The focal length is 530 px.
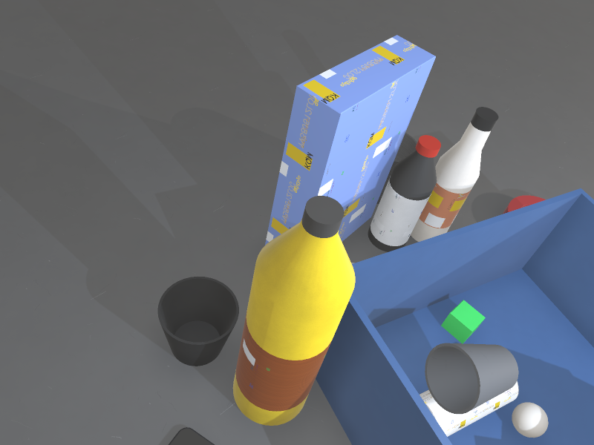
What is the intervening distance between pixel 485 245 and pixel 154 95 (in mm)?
636

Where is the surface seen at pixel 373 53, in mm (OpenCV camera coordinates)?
(89, -197, 619)

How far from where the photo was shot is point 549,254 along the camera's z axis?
2.550 ft

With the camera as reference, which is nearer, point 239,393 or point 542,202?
point 239,393

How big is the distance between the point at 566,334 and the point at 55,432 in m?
0.671

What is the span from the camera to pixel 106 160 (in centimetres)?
83.6

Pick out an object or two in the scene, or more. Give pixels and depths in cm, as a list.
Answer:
- bottle [405, 196]: 72.4 cm
- ball [529, 420]: 61.8 cm
- block [462, 321]: 69.8 cm
- cup [197, 318]: 66.6 cm

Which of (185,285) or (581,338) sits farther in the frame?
(581,338)

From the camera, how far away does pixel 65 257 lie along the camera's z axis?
70.3 cm

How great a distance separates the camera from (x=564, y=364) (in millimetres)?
721

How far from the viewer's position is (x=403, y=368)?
2.215ft

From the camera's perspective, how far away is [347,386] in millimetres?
574

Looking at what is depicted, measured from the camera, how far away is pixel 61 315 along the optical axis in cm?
64.6

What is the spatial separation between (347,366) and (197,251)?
11.42 inches

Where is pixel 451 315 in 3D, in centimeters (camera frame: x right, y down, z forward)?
(20.5, 12.4, 70.5)

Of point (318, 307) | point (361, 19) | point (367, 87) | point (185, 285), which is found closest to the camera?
point (318, 307)

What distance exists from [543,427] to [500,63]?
3.078ft

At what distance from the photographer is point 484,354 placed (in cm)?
56.3
